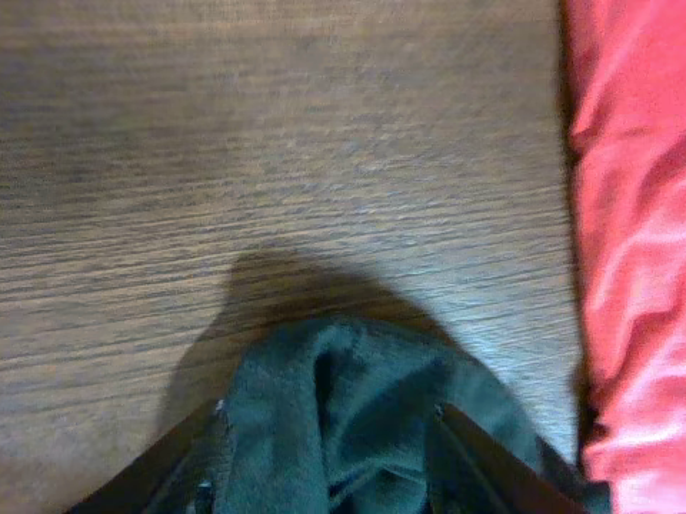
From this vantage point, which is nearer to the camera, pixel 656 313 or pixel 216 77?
pixel 216 77

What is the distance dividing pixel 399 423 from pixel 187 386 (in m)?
0.07

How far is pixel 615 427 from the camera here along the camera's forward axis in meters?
0.19

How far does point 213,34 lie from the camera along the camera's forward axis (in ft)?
0.44

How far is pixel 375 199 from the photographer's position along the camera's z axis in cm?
15.6

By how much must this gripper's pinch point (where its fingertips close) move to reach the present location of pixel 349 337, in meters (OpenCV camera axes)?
(0.006, -0.011, 0.044)

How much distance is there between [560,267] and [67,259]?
17.2 centimetres

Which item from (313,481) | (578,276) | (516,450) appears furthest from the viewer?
(578,276)

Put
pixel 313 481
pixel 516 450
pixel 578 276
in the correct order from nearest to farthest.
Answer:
pixel 313 481
pixel 516 450
pixel 578 276

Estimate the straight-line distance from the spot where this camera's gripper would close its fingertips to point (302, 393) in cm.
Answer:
3.9

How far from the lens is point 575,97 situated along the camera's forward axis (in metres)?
0.17

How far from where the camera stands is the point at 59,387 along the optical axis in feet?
0.46

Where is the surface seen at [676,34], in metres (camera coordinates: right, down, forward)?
(0.117, -0.078, 0.166)

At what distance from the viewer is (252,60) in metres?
0.14

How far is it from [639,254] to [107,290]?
189mm

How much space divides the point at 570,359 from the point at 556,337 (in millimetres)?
13

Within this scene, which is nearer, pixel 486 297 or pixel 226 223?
pixel 226 223

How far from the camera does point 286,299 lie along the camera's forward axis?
153 mm

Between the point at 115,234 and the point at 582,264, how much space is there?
0.17 m

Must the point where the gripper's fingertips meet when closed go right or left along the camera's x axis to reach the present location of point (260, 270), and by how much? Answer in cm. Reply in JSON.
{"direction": "left", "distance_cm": 2.3}

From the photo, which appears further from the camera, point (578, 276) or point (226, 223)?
point (578, 276)

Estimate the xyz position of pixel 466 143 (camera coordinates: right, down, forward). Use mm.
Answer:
(42, -39, 161)

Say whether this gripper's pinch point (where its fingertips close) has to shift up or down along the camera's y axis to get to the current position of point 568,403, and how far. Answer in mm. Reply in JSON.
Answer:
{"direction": "down", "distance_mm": 26}

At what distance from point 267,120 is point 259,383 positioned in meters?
0.08

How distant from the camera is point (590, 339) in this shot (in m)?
0.19

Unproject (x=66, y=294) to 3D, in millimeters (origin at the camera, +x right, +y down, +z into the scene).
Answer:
(-83, 11, 135)

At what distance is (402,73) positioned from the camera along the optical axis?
0.494 feet
